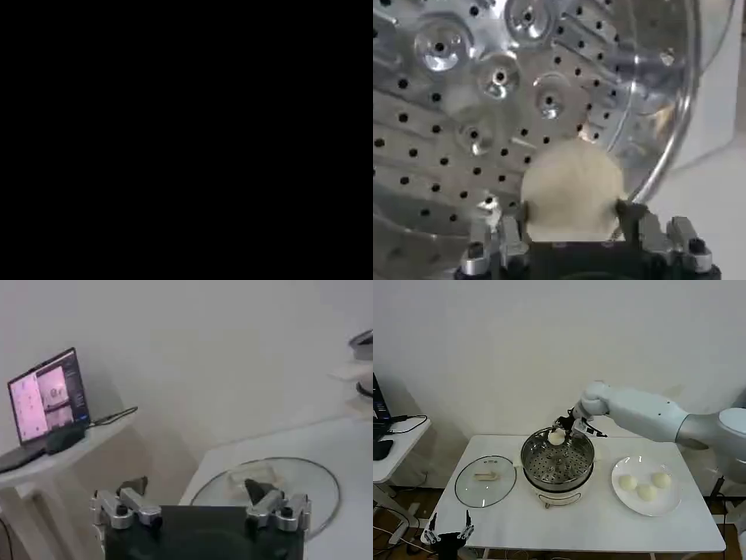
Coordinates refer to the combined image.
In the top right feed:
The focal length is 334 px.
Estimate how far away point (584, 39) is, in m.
0.291
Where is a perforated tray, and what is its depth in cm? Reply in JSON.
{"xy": [434, 93], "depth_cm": 24.1}
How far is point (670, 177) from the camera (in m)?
0.648
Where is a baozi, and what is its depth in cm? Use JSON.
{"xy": [572, 192], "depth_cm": 20.0}
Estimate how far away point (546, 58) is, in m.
0.277
